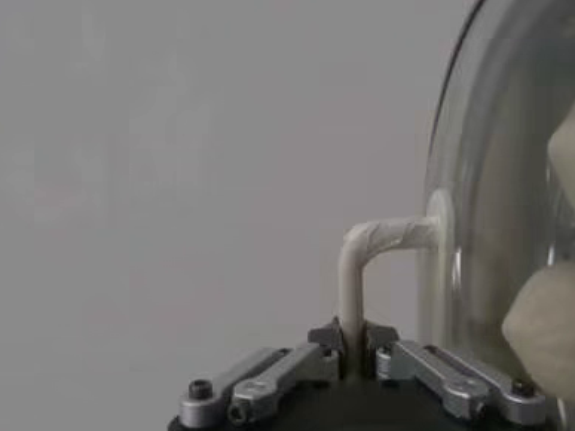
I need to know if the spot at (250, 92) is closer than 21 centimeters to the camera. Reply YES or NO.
NO
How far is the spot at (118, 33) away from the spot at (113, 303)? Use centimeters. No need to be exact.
27
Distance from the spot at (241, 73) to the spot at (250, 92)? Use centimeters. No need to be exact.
2
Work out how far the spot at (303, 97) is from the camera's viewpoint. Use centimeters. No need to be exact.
50
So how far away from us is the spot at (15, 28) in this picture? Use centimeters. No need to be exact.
51
